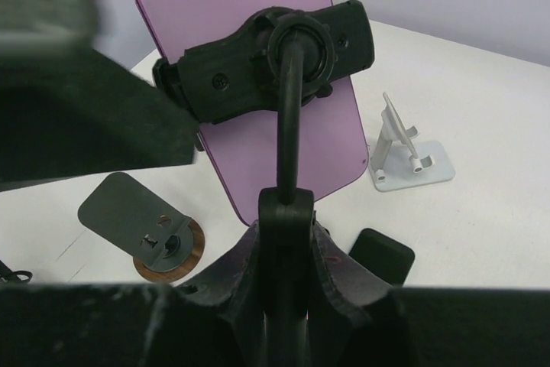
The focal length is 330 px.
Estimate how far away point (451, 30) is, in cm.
59.5
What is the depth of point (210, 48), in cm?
11.5
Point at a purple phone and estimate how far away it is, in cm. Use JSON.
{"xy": [189, 23], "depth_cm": 12.1}
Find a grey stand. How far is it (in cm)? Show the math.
Position in the image: (123, 212)
Opposite edges: (94, 191), (187, 257)
Span in pixels = sqrt((187 - 94)^2 + (257 - 191)^2) = 114 px
True span ≈ 13.4 cm
Depth = focal length * true span / span in pixels = 330 * 13.4 / 114 = 38.8 cm
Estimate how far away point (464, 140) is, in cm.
47.8
